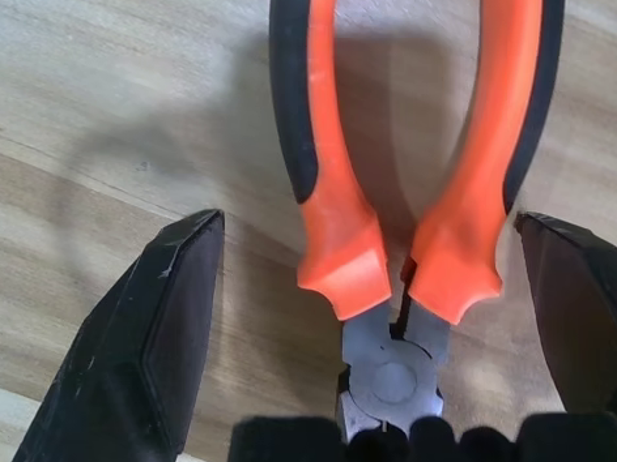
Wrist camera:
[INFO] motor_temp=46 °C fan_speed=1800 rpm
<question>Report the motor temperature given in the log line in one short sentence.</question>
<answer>The motor temperature is 46 °C.</answer>
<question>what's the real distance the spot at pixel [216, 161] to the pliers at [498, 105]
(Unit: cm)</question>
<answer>Around 5.9 centimetres.</answer>
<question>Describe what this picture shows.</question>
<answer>A pair of pliers with orange and black handles lies on a wood-grain surface between the dark fingers of a gripper.</answer>
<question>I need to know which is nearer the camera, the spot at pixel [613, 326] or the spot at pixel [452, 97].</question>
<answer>The spot at pixel [613, 326].</answer>
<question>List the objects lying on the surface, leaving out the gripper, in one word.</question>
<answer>Pliers</answer>
